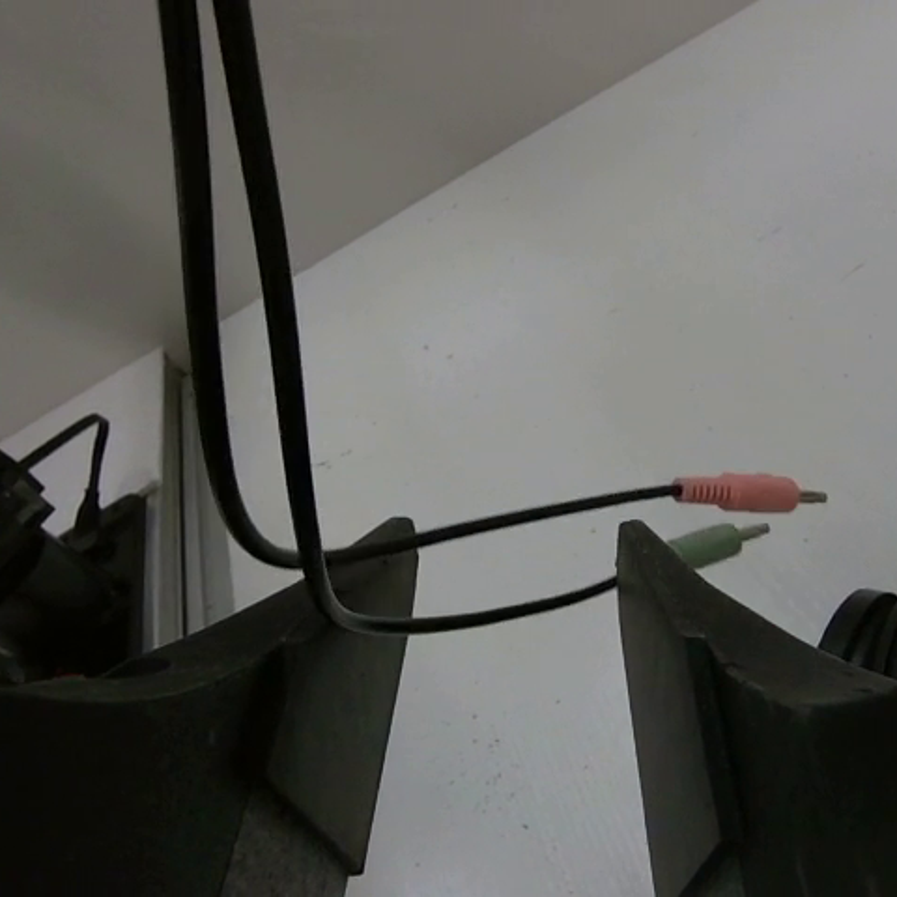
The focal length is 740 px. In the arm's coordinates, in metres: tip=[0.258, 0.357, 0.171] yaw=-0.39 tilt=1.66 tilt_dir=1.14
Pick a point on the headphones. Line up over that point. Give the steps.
Headphones: at (888, 634)
Spot straight below the gripper: (689, 800)
Offset right in the picture ≈ 0.072 m
Offset up in the picture ≈ 0.010 m
Picture right, in the arm's axes = (cos(yaw), sin(yaw)) = (cos(-0.39), sin(-0.39)) = (0.925, -0.380)
Picture up, in the arm's axes = (-sin(yaw), cos(yaw)) = (0.380, 0.925)
Move = offset right * picture right + offset up * picture up = 0.072 * (0.925, -0.380) + 0.010 * (0.380, 0.925) = (0.070, -0.018) m
Target = tip + move = (0.258, 0.357) + (0.070, -0.018) = (0.328, 0.339) m
Length of the move = sqrt(0.070^2 + (-0.018)^2) = 0.072 m
Lined up before the move (within 0.02 m)? 0.072 >= 0.02, so no
